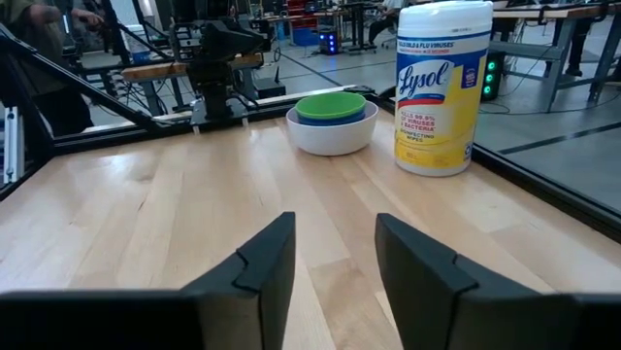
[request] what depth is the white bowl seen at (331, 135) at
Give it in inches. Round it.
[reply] 20 inches
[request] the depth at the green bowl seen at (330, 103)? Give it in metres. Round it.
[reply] 0.57 metres
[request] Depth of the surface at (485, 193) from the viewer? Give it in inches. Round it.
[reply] 15 inches
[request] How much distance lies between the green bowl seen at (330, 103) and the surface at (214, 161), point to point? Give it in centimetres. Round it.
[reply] 23 centimetres
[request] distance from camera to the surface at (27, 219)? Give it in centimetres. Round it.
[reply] 44 centimetres
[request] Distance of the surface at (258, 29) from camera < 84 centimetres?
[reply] yep
